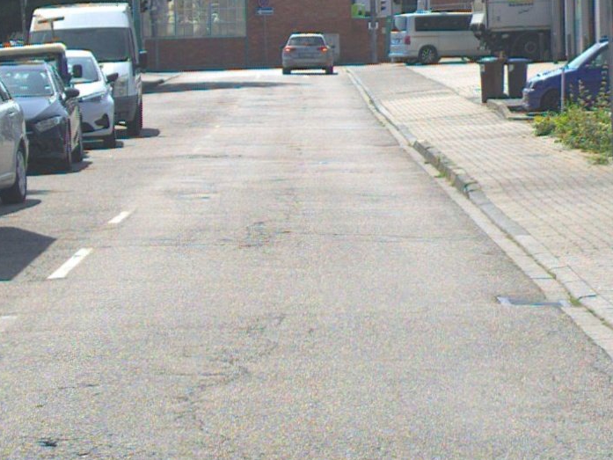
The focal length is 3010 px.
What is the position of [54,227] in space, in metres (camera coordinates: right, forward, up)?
(-2.25, 27.00, 0.02)

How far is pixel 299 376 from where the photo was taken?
14902mm

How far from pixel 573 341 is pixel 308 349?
1.50 m

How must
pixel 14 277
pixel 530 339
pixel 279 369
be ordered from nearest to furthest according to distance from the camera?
pixel 279 369 < pixel 530 339 < pixel 14 277

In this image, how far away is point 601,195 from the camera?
2922 centimetres

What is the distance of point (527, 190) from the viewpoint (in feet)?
100

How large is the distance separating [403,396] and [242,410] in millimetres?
936

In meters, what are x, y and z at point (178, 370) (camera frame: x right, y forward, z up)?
(-0.64, 15.10, -0.70)

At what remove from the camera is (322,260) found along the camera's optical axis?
22.2 m

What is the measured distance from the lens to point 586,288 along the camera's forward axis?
19872mm

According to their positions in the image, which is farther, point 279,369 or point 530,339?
point 530,339

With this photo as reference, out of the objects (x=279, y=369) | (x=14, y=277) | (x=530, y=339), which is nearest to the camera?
(x=279, y=369)

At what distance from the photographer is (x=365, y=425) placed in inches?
511

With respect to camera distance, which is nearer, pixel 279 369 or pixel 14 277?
pixel 279 369

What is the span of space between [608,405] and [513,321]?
3.90 m

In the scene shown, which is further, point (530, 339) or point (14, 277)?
point (14, 277)

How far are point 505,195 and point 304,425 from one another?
1749cm

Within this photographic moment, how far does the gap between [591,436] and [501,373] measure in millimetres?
2441

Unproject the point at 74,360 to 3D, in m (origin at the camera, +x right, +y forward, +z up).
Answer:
(-1.20, 15.65, -0.67)

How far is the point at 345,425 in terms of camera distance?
13.0m

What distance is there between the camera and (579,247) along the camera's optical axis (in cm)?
2287

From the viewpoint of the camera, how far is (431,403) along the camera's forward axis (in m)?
13.9

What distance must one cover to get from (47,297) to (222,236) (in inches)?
213
